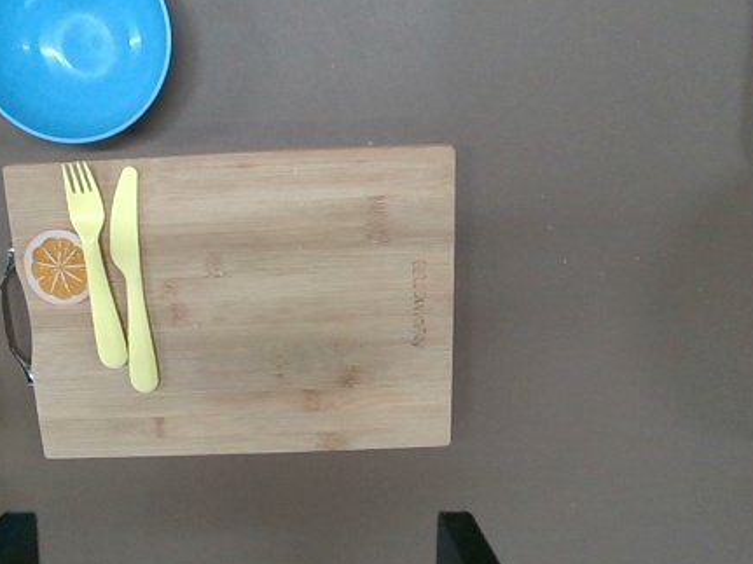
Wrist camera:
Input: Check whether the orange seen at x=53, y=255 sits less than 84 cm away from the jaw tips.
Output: Yes
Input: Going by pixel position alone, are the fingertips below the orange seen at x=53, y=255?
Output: Yes.
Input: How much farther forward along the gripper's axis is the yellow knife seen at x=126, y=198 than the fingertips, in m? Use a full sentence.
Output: Measured along the approach axis, the fingertips are short of the yellow knife seen at x=126, y=198 by 0.340 m.
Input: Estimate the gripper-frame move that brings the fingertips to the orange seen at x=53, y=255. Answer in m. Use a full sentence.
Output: Using the gripper's own axes, the move from the fingertips to the orange seen at x=53, y=255 is 0.161 m to the left, 0.044 m up and 0.345 m forward.
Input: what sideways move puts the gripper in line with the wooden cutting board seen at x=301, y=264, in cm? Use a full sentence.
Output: The TCP must translate sideways to align with the wooden cutting board seen at x=301, y=264, by 2.4 cm to the right.
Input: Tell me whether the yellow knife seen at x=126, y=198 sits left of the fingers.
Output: Yes
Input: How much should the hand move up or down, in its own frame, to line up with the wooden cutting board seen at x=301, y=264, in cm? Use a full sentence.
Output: In the end effector's frame, the vertical correction needed to align with the wooden cutting board seen at x=301, y=264 is 3.7 cm up.
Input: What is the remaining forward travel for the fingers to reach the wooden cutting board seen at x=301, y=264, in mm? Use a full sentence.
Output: Along the gripper's pointing direction, the wooden cutting board seen at x=301, y=264 lies ahead of the fingertips by 347 mm.
